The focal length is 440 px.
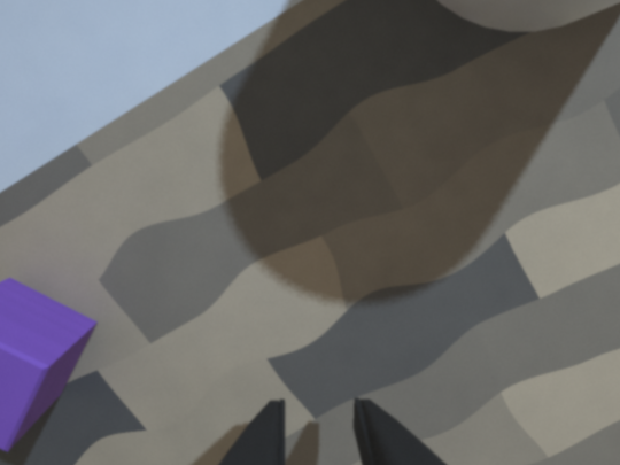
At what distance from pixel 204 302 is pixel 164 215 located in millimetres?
31

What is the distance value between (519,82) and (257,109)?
75 mm

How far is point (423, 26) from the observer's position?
12.6 cm

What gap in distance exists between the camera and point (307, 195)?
0.444ft

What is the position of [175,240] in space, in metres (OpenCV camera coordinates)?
(-0.042, 0.003, 0.137)

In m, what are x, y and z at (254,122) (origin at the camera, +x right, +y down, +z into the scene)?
(-0.016, -0.032, 0.130)

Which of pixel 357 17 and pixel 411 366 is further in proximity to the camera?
pixel 411 366

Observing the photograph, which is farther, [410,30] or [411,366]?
[411,366]

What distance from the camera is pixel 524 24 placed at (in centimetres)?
11.9

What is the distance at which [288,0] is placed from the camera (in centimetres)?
12.6

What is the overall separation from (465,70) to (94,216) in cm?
11.8

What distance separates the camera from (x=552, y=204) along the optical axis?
138 millimetres

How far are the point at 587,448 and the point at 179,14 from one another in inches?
7.64

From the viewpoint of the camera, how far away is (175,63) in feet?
0.424

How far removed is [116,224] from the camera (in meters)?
0.136

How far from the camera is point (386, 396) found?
0.150m
